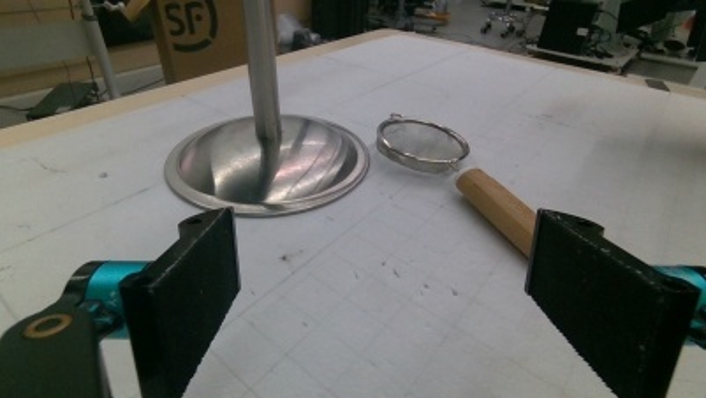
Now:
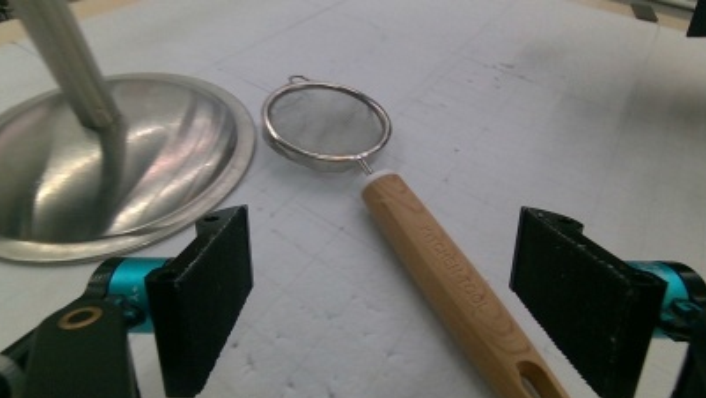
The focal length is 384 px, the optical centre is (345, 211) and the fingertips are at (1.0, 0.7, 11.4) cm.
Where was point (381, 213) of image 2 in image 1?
[473, 191]
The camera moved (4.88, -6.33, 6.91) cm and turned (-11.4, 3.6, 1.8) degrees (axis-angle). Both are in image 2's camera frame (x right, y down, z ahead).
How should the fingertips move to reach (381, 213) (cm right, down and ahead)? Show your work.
Same point in image 1: (473, 191)
Lens distortion: small
Without the rotation = (473, 191) rotated by (11.4, -3.6, -1.8) degrees = (448, 110)
Parallax in y = 110 - 213 = -103 px
Pixels from centre = 110 - 211 = -101 px
Depth = (focal length * move down - pixels from centre * move ahead) / parallax = (384 * (-6.33) - (-101) * 6.91) / (-103) = (-2430.72 - (-697.91)) / (-103) = -1732.81 / (-103) = 16.8 cm
Right of the camera = (x - centre x) * depth / focal length = (381 - 345) * 16.8 / 384 = 1.6 cm
Down from the camera = (y - centre y) * depth / focal length = (213 - 211) * 16.8 / 384 = 0.1 cm
From the fingertips = (right, down, depth) - fingertips = (1.6, 0.1, 16.8) - (1.0, 0.7, 11.4) = (0.6, -0.6, 5.4) cm
Would the fingertips close on that exact spot? no
